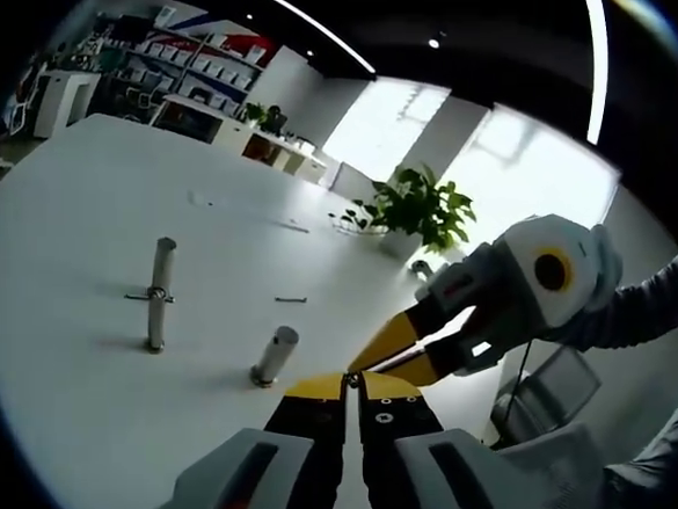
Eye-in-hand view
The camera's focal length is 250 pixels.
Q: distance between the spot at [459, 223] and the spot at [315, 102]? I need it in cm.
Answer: approx. 522.4 centimetres
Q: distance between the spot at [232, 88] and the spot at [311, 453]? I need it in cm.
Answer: approx. 533.7 centimetres
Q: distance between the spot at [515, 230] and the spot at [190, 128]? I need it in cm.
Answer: approx. 487.8 centimetres
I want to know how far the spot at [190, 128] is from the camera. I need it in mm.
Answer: approx. 3412 millimetres
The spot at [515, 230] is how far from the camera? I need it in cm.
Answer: approx. 12.6 centimetres
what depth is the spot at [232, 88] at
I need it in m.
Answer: approx. 3.675 metres
